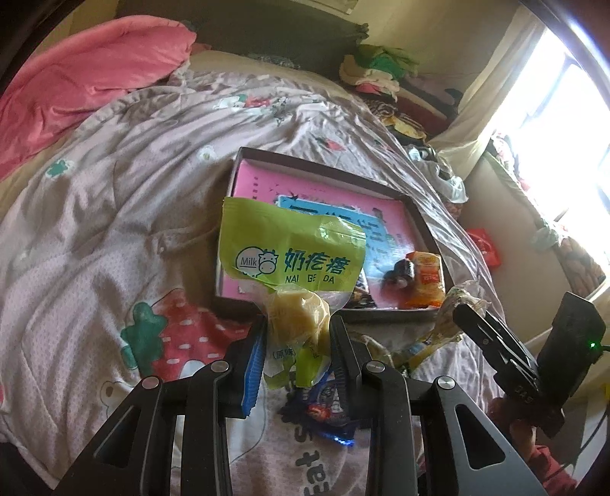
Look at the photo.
Q: Is it the case that pixel 226,233 is closer to the camera than the small dark round sweet? (yes/no)
A: Yes.
Q: Where in the image can you see a blue snack wrapper?
A: 324,412
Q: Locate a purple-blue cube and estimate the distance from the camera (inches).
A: I can't find the purple-blue cube in this picture.
